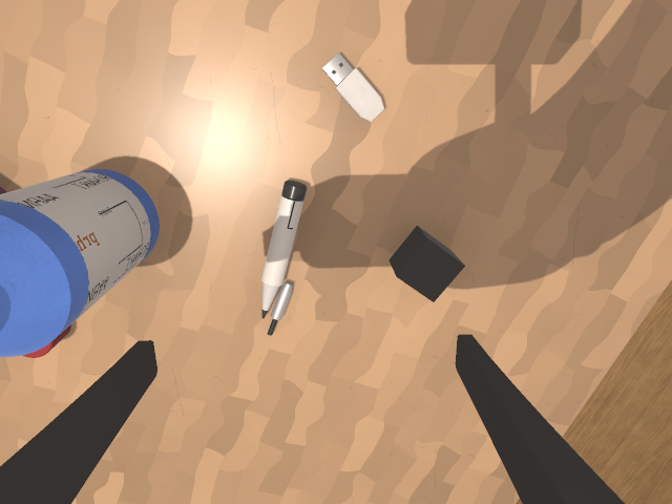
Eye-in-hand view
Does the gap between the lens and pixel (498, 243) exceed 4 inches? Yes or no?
Yes.
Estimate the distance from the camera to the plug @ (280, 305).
Approximately 10.8 inches.
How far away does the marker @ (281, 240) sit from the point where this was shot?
Approximately 10.0 inches.
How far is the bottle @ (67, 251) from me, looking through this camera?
Approximately 6.7 inches.
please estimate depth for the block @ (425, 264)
Approximately 9.7 inches.
